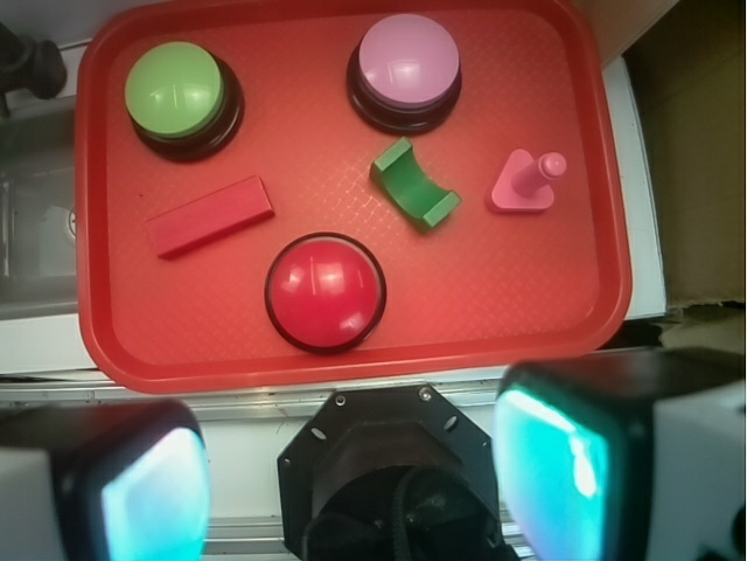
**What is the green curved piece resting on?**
It is resting on the red tray.

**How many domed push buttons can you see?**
Three

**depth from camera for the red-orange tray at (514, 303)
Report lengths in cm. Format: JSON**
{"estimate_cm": 29}

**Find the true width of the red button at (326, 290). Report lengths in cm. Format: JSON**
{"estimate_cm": 8}

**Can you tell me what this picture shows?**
A robot gripper's camera looks down at a red tray holding three domed buttons and a few colorful toy-like pieces, with a sink basin off to the left.

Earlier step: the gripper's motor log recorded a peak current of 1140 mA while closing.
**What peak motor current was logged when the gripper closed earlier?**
1140 mA

